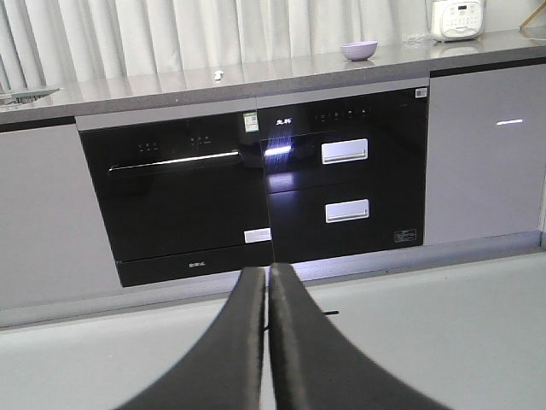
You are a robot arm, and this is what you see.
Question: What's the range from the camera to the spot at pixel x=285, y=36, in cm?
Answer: 192.6

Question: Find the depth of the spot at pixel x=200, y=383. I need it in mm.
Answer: 65

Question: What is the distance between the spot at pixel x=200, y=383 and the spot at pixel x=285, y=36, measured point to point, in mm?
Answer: 1995

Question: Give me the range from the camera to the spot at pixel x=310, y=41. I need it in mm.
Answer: 1942

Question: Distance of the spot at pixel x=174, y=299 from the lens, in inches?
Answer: 65.2

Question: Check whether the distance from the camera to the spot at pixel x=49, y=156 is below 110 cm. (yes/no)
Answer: no

